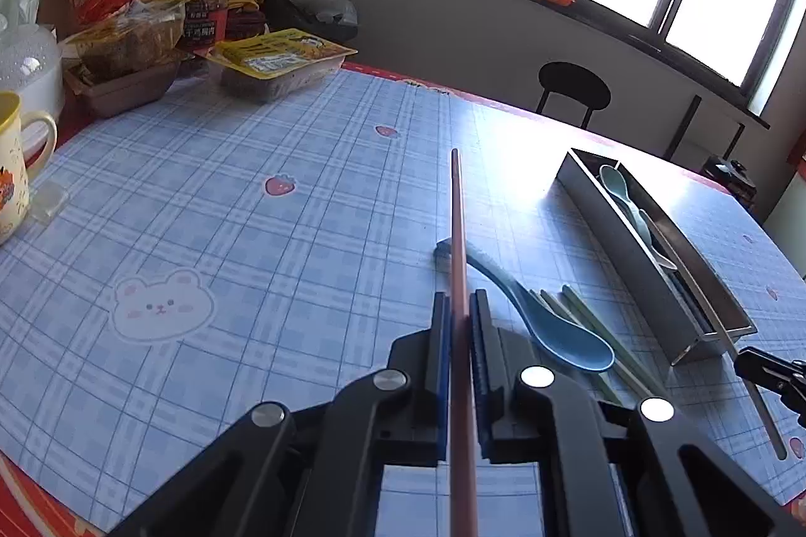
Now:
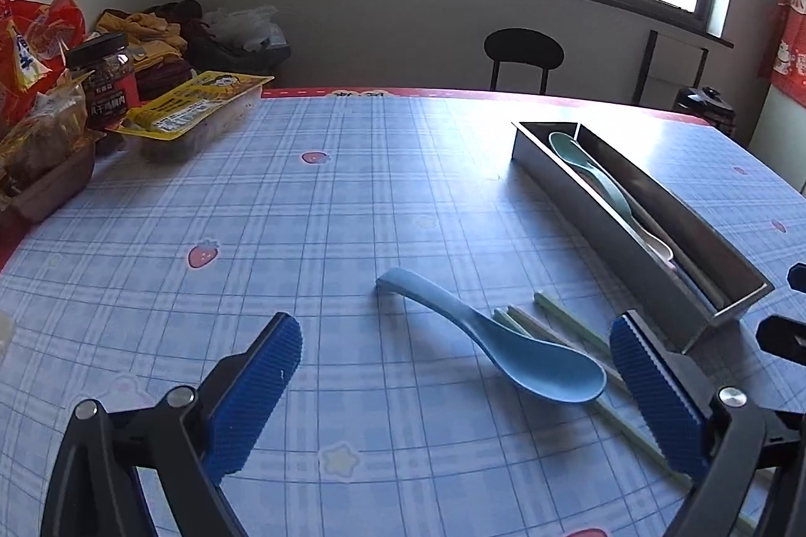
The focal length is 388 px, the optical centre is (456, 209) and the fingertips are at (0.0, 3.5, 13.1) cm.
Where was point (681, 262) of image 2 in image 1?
[684, 295]
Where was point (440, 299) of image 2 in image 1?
[494, 269]
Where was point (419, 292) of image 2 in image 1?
[478, 259]
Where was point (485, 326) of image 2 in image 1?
[525, 298]
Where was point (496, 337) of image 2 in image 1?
[531, 309]
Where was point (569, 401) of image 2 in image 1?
[583, 368]
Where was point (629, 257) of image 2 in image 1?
[643, 278]
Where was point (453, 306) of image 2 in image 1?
[504, 276]
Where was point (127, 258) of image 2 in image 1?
[201, 170]
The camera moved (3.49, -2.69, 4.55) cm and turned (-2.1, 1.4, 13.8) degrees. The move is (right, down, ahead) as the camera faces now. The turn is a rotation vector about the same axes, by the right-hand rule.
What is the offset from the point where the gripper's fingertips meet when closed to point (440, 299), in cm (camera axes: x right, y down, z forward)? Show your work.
In image 1: (494, 269)
Lens distortion: small
Without the rotation = (494, 269) rotated by (2.1, -1.4, -13.8) degrees = (496, 245)
Parallax in x = 496 - 440 = 56 px
Pixels from centre = 496 - 456 = 40 px
Depth = (focal length * move right - pixels from centre * move ahead) / parallax = (388 * 3.49 - 40 * 4.55) / 56 = (1354.12 - 182) / 56 = 1172.12 / 56 = 20.9 cm
Right of the camera = (x - centre x) * depth / focal length = (440 - 456) * 20.9 / 388 = -0.9 cm
Down from the camera = (y - centre y) * depth / focal length = (299 - 209) * 20.9 / 388 = 4.8 cm
From the fingertips = (right, down, depth) - fingertips = (-0.9, 4.8, 20.9) - (0.0, 3.5, 13.1) = (-0.9, 1.3, 7.8) cm
Between the fingers? no
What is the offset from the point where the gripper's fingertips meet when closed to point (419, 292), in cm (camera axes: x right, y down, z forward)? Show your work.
In image 1: (478, 259)
Lens distortion: small
Without the rotation = (478, 259) rotated by (2.1, -1.4, -13.8) degrees = (478, 239)
Parallax in x = 478 - 419 = 59 px
Pixels from centre = 478 - 456 = 22 px
Depth = (focal length * move right - pixels from centre * move ahead) / parallax = (388 * 3.49 - 22 * 4.55) / 59 = (1354.12 - 100.1) / 59 = 1254.02 / 59 = 21.3 cm
Right of the camera = (x - centre x) * depth / focal length = (419 - 456) * 21.3 / 388 = -2.0 cm
Down from the camera = (y - centre y) * depth / focal length = (292 - 209) * 21.3 / 388 = 4.6 cm
From the fingertips = (right, down, depth) - fingertips = (-2.0, 4.6, 21.3) - (0.0, 3.5, 13.1) = (-2.0, 1.1, 8.2) cm
Between the fingers? no
